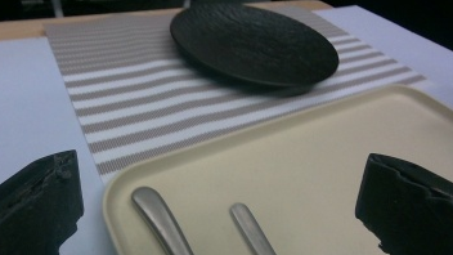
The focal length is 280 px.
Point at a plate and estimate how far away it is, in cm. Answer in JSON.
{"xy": [249, 43], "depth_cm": 36.4}
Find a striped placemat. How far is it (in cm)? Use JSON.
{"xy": [153, 108], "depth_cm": 26.2}
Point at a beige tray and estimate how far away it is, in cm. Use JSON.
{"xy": [285, 168], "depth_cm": 22.8}
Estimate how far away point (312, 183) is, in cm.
22.0
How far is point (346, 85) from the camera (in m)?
0.34
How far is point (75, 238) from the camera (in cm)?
16.9
